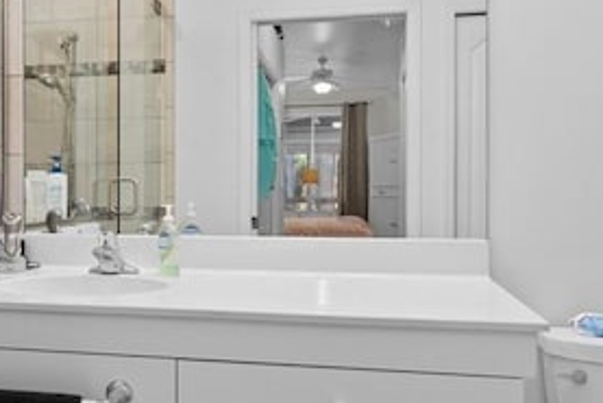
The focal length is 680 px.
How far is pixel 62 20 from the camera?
1893mm

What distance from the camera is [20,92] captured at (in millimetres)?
1887

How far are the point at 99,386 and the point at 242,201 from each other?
0.68 metres

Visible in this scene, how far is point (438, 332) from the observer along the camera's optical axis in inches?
47.2

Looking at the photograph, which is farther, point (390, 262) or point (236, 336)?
point (390, 262)

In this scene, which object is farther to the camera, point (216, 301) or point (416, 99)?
point (416, 99)

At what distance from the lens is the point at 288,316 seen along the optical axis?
1218 millimetres

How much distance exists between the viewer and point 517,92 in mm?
1762

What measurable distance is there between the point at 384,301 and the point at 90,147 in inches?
37.7

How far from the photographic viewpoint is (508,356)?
119 centimetres

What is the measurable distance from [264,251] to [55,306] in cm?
65

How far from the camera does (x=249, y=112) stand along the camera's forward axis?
1808mm

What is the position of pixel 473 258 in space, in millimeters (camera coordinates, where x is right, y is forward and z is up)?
(424, 1742, -141)

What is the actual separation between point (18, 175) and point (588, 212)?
152cm

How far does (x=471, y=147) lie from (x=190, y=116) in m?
0.74

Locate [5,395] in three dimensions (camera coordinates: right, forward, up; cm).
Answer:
(-56, 125, -37)

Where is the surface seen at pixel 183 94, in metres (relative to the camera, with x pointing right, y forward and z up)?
(-0.33, 1.83, 0.29)

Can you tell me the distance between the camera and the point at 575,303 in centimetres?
176

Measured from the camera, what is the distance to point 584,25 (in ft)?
5.71

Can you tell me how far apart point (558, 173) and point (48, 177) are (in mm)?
1366
